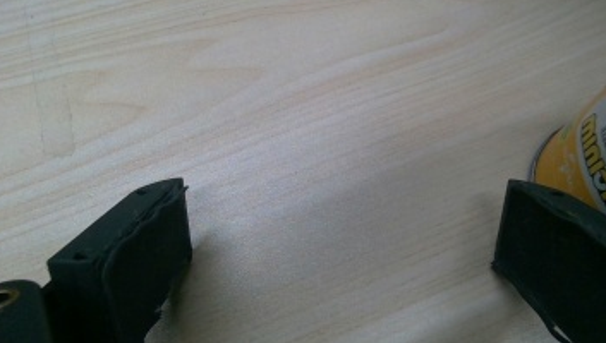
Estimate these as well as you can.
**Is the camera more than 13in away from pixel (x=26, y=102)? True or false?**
False.

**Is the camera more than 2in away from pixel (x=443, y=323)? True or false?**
True.

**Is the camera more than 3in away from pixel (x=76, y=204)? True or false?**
True.

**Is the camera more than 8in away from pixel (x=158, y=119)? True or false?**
False.

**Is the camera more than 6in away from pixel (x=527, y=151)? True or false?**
False.

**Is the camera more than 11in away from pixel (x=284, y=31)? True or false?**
False.

